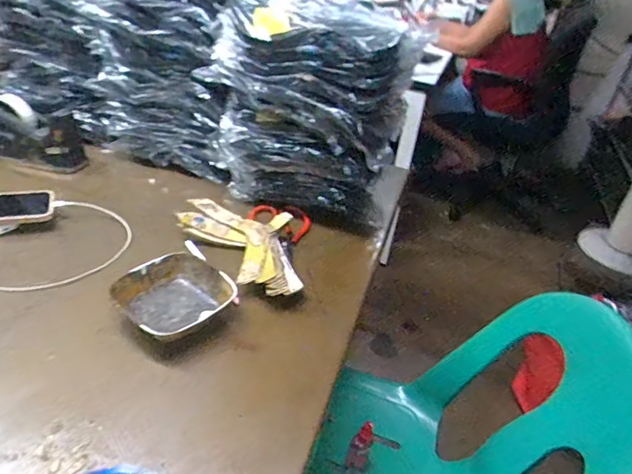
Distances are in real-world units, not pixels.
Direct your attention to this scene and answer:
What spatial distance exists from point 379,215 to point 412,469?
1.475 feet

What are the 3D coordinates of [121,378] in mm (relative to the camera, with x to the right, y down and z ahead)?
(-216, 158, 517)

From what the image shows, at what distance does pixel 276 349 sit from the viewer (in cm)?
58.6

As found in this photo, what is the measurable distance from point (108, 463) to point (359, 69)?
1.907 ft

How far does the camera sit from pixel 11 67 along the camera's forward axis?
3.132 feet

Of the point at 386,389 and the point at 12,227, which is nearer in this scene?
the point at 12,227

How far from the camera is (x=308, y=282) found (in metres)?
0.699

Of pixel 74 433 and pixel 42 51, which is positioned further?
pixel 42 51

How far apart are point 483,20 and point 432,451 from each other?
2344mm

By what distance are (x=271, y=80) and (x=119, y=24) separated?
0.287 metres

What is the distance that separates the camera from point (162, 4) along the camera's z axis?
750 mm

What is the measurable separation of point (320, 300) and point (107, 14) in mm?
598

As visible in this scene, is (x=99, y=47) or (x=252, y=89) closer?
(x=252, y=89)

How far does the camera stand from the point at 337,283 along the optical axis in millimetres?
705

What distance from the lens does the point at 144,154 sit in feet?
3.181

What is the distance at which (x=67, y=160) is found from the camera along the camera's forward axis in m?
0.906

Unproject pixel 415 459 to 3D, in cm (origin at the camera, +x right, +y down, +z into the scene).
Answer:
(17.2, 38.2, 80.0)

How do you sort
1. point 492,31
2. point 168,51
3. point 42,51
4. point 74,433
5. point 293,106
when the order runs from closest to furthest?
point 74,433, point 293,106, point 168,51, point 42,51, point 492,31

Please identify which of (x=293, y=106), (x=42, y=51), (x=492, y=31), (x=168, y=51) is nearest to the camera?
(x=293, y=106)

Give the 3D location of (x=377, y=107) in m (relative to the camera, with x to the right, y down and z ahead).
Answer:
(0.095, -0.201, 0.720)

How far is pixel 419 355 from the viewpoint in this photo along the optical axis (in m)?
1.594

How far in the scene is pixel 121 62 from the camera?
0.856 metres

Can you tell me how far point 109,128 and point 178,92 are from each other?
0.210 m
